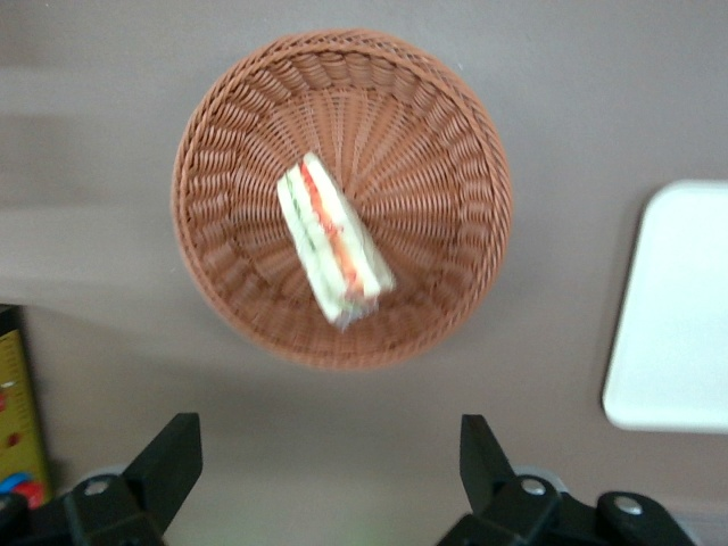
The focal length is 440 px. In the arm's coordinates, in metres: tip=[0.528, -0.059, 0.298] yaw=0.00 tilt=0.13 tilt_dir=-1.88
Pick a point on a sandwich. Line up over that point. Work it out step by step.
Sandwich: at (332, 250)
Going straight down, the gripper lands at: (357, 284)
Error right in the picture ≈ -0.020 m
Error up in the picture ≈ 0.021 m
Picture right, in the arm's axes = (cos(yaw), sin(yaw)) = (cos(0.00), sin(0.00)) = (1.000, 0.000)
Picture up, in the arm's axes = (-sin(yaw), cos(yaw)) = (0.000, 1.000)
Move = error right * picture right + error up * picture up = -0.020 * (1.000, 0.000) + 0.021 * (0.000, 1.000) = (-0.020, 0.021) m
Goal = tip + move = (0.528, -0.059) + (-0.020, 0.021) = (0.508, -0.038) m
Distance to move = sqrt((-0.020)^2 + 0.021^2) = 0.029 m
Lined up before moving (within 0.02 m)? 0.029 >= 0.02, so no
